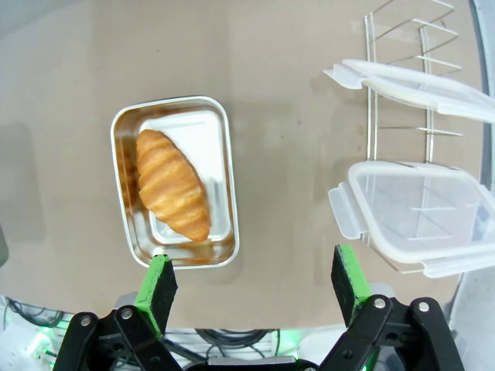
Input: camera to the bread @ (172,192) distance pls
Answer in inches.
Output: Around 11.6 in
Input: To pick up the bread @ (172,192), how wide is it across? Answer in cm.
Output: Around 6.9 cm
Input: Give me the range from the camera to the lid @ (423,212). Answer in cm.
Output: Around 24.9 cm
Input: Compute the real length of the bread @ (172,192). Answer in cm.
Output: Around 14.3 cm
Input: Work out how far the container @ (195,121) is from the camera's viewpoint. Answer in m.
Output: Around 0.320 m
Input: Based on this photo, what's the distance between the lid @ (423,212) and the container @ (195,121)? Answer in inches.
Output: Around 10.7 in
